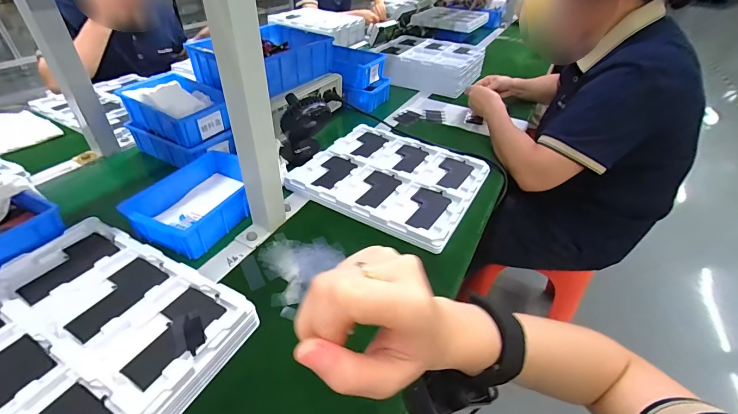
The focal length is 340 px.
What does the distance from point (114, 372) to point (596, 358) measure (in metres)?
0.45

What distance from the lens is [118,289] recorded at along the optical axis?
1.397ft

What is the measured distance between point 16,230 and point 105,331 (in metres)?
0.23

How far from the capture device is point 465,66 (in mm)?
1010

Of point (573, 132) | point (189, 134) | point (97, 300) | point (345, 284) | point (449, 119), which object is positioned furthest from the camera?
point (449, 119)

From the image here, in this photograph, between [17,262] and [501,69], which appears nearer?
[17,262]

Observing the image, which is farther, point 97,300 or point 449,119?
point 449,119

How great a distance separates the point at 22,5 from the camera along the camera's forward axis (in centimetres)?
55.2

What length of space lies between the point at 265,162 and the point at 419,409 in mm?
367

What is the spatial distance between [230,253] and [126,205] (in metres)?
0.17

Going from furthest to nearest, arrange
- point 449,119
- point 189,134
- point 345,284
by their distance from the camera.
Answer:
point 449,119
point 189,134
point 345,284

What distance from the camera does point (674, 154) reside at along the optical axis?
26.38 inches

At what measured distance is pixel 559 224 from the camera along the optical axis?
2.646 feet

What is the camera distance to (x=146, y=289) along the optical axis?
0.42 metres

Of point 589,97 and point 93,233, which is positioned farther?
point 589,97

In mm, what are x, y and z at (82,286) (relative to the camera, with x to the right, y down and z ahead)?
(-350, 98, 421)

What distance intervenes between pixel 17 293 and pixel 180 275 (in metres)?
0.18

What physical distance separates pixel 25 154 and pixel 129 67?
55.3 centimetres

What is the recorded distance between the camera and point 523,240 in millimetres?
878

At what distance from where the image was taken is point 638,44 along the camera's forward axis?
629mm

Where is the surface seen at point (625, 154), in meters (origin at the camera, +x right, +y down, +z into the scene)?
(0.494, -0.102, 0.663)

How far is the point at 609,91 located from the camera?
63.3 centimetres

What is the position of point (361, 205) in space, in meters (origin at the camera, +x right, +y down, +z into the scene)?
(-0.013, -0.002, 0.586)
